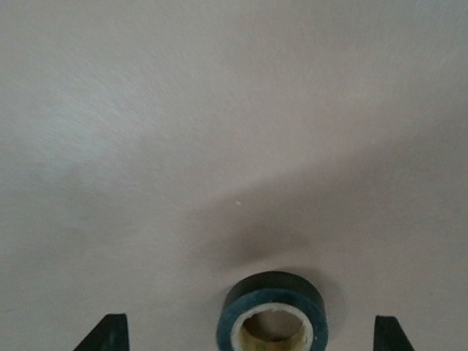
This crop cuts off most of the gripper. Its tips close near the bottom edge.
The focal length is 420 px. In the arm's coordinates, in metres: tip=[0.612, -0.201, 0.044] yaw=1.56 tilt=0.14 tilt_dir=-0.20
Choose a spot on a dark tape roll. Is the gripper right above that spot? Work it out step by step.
Dark tape roll: pixel (271, 325)
Where the gripper would land: (256, 306)
Gap right in the picture ≈ 0.005 m
Gap up in the picture ≈ -0.022 m
Picture right, in the arm's axes = (cos(yaw), sin(yaw)) = (cos(1.56), sin(1.56)) = (0.011, 1.000)
Picture up, in the arm's axes = (-sin(yaw), cos(yaw)) = (-1.000, 0.011)
Move = gap right × picture right + gap up × picture up = 0.005 × (0.011, 1.000) + (-0.022) × (-1.000, 0.011) = (0.022, 0.005) m
New position = tip + move = (0.612, -0.201) + (0.022, 0.005) = (0.634, -0.196) m
Length of the move = √(0.022² + 0.005²) = 0.023 m
Lined up (within 0.02 m)? 0.023 ≥ 0.02, so no
